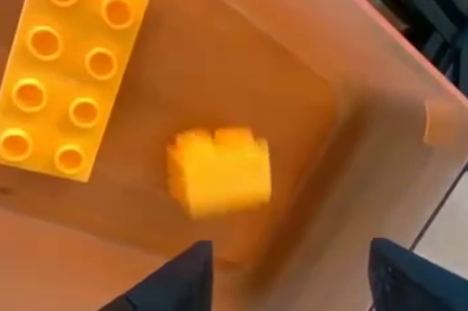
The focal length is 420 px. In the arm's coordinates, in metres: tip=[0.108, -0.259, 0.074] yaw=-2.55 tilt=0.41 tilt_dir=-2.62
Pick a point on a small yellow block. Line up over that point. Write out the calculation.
Small yellow block: pixel (218, 173)
Going straight down, the gripper lands at: (225, 183)
Offset right in the picture ≈ -0.002 m
Offset up in the picture ≈ 0.003 m
Picture right, in the arm's axes = (cos(yaw), sin(yaw)) = (cos(-2.55), sin(-2.55)) = (-0.830, -0.558)
Picture up, in the arm's axes = (-sin(yaw), cos(yaw)) = (0.558, -0.830)
Move = offset right × picture right + offset up × picture up = -0.002 × (-0.830, -0.558) + 0.003 × (0.558, -0.830) = (0.003, -0.001) m
Goal = tip + move = (0.108, -0.259) + (0.003, -0.001) = (0.111, -0.260) m
Distance to move = √(0.003² + (-0.001)²) = 0.003 m
Lined up before moving (within 0.02 m)? 0.003 < 0.02, so yes
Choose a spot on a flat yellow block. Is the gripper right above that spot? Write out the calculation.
Flat yellow block: pixel (64, 82)
Going straight down, the gripper lands at: (225, 183)
Offset right in the picture ≈ -0.048 m
Offset up in the picture ≈ 0.037 m
Picture right, in the arm's axes = (cos(yaw), sin(yaw)) = (cos(-2.55), sin(-2.55)) = (-0.830, -0.558)
Picture up, in the arm's axes = (-sin(yaw), cos(yaw)) = (0.558, -0.830)
Move = offset right × picture right + offset up × picture up = -0.048 × (-0.830, -0.558) + 0.037 × (0.558, -0.830) = (0.060, -0.004) m
Goal = tip + move = (0.108, -0.259) + (0.060, -0.004) = (0.168, -0.263) m
Distance to move = √(0.060² + (-0.004)²) = 0.060 m
Lined up (within 0.02 m)? 0.060 ≥ 0.02, so no
